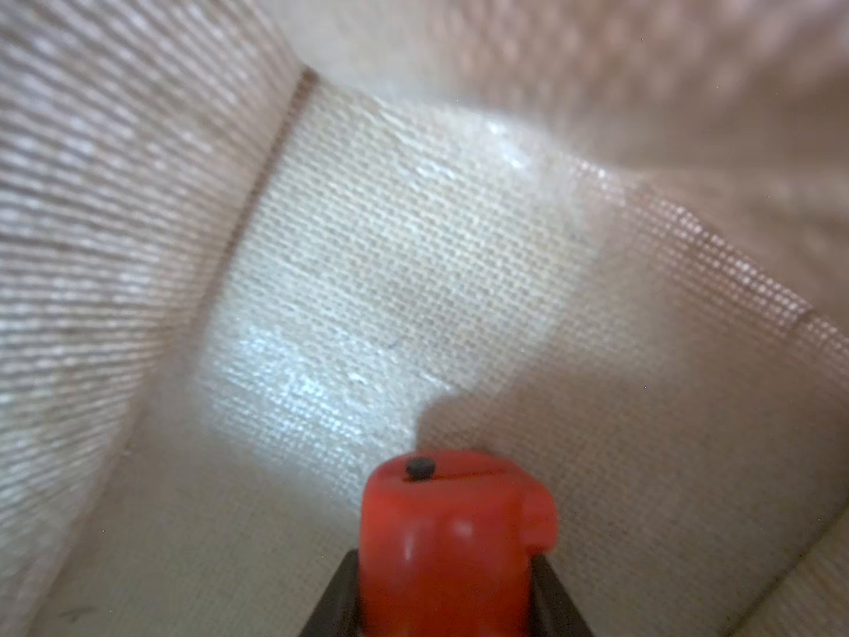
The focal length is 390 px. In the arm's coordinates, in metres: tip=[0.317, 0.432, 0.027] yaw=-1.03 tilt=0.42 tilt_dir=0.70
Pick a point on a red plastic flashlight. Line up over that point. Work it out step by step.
Red plastic flashlight: at (446, 605)
Where the gripper would land: (447, 573)
Error right in the image ≈ 0.002 m
Error up in the image ≈ 0.011 m (as if seen from straight overhead; perspective puts the point's pixel below the landing spot)
Image right, in the arm's axes = (cos(yaw), sin(yaw)) = (cos(-1.03), sin(-1.03)) = (0.515, -0.857)
Image up, in the arm's axes = (-sin(yaw), cos(yaw)) = (0.857, 0.515)
Move = error right * image right + error up * image up = 0.002 * (0.515, -0.857) + 0.011 * (0.857, 0.515) = (0.010, 0.004) m
Goal = tip + move = (0.317, 0.432) + (0.010, 0.004) = (0.327, 0.436) m
Distance to move = sqrt(0.010^2 + 0.004^2) = 0.011 m
Already lined up (within 0.02 m)? 0.011 < 0.02, so yes
